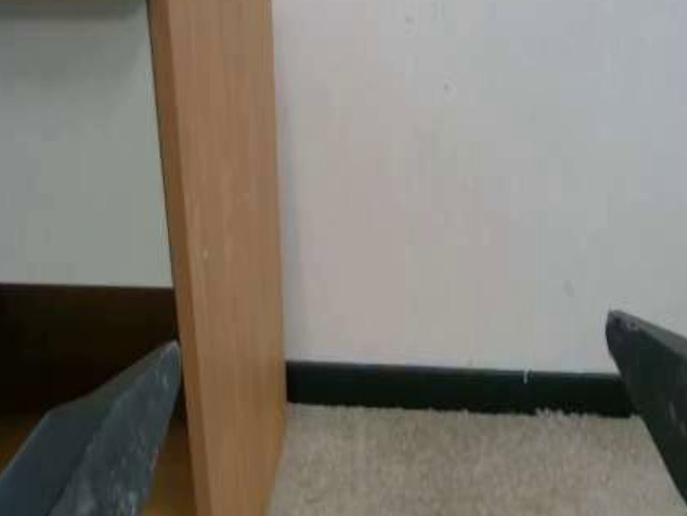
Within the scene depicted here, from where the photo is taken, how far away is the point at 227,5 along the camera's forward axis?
429 millimetres

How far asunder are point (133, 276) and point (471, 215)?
44.4cm

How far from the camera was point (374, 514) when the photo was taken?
1.935 feet

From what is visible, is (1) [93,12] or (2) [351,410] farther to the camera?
(2) [351,410]

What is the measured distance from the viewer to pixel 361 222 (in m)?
0.687

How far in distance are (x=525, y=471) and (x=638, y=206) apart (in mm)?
289

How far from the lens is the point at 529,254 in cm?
68.2

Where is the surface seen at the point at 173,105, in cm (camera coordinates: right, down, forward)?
(-10.2, -6.9, 32.4)

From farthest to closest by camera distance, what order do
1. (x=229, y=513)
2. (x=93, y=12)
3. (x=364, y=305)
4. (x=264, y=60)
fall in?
(x=364, y=305) > (x=264, y=60) > (x=229, y=513) > (x=93, y=12)

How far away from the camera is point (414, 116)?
651mm

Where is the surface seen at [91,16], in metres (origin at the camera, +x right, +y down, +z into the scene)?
(-0.146, -0.105, 0.313)

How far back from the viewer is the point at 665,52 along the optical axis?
24.17 inches

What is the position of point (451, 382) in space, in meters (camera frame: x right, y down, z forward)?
(0.151, 0.130, 0.730)

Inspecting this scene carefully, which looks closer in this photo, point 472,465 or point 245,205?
point 245,205

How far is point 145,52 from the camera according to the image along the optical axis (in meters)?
0.316

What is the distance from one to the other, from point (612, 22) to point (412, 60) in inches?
9.18

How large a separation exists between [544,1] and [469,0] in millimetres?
86

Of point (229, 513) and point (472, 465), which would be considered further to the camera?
point (472, 465)

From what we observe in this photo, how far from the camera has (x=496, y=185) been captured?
0.664 m

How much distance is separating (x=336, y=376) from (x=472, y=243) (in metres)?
0.232

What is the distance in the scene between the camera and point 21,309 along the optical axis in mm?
713

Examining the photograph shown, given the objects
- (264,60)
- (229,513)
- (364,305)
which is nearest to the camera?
(229,513)

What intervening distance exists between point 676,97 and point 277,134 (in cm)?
48.3
